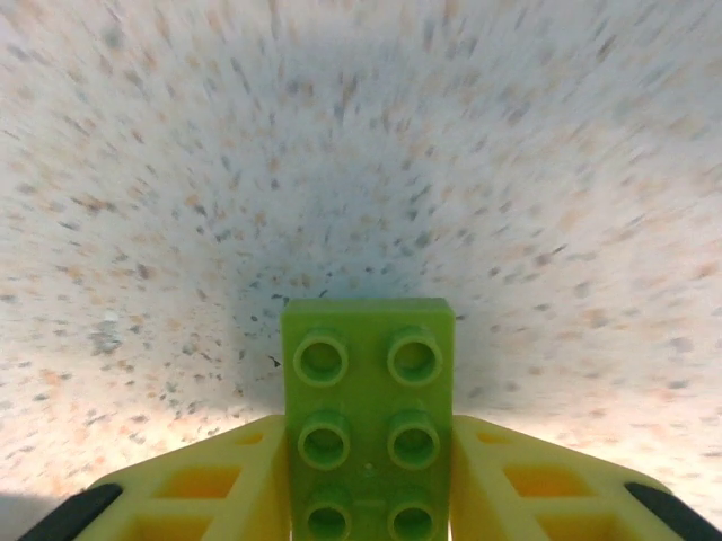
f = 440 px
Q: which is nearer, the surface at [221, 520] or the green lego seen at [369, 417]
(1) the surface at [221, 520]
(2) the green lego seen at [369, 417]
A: 1
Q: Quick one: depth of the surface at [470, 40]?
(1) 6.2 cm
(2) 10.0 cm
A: 2
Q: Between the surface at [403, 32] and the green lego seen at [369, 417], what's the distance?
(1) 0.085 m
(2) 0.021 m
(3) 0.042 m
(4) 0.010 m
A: 1
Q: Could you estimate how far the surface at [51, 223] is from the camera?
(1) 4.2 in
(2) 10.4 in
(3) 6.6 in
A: 1
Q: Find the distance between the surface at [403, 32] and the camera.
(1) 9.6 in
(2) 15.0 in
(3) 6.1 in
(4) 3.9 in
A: 4
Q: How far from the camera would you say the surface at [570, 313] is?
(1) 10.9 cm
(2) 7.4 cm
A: 1
